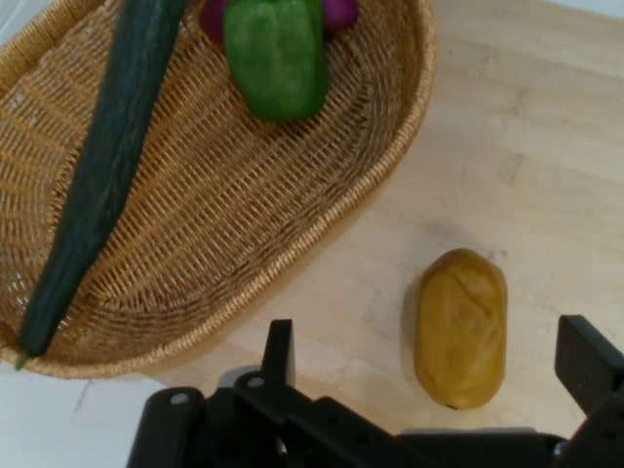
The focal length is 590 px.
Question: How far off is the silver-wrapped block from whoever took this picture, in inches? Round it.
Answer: This image doesn't seem to have a silver-wrapped block in it.

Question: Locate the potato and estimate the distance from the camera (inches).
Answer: [461, 328], 13 inches

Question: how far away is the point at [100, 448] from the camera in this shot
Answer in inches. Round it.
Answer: 16 inches.

